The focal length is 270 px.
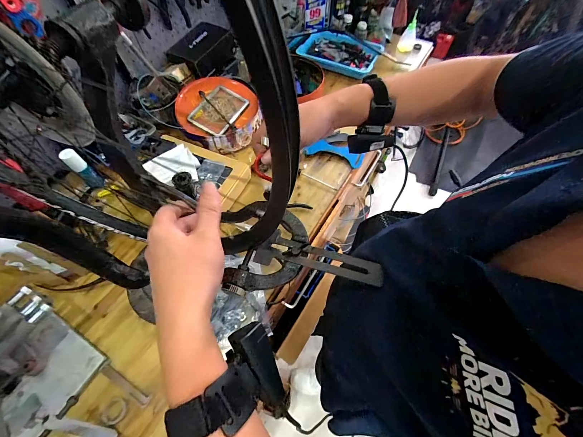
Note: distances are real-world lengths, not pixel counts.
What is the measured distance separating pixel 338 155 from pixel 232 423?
0.801 m

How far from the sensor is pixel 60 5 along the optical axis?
2.133ft

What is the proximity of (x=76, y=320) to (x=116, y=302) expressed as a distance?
88 millimetres

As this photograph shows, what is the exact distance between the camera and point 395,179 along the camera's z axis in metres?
1.827

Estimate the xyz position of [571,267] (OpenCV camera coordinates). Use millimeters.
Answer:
(166, 29, 158)

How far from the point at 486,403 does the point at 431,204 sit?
1.863m

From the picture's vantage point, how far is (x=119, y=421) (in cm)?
53.3

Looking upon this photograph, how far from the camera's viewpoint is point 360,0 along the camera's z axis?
1222mm

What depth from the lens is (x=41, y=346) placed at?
1.902ft

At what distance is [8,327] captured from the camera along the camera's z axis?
51.0cm

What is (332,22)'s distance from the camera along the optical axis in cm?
117.3

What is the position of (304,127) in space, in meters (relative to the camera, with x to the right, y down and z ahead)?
(0.018, -0.125, 0.366)

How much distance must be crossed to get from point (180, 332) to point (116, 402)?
0.534 metres

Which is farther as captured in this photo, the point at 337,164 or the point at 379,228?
the point at 337,164

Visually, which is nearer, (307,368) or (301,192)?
(301,192)

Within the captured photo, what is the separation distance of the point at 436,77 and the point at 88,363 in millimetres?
854

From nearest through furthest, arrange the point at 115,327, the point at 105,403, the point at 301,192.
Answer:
1. the point at 105,403
2. the point at 115,327
3. the point at 301,192

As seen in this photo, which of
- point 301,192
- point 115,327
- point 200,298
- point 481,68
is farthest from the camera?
point 301,192

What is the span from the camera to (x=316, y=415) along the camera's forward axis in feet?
3.766

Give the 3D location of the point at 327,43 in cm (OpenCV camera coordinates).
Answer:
(16.0, -78.3, 119.2)

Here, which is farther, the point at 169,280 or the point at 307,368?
the point at 307,368

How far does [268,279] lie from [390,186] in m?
1.733

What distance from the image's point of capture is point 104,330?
2.028 feet
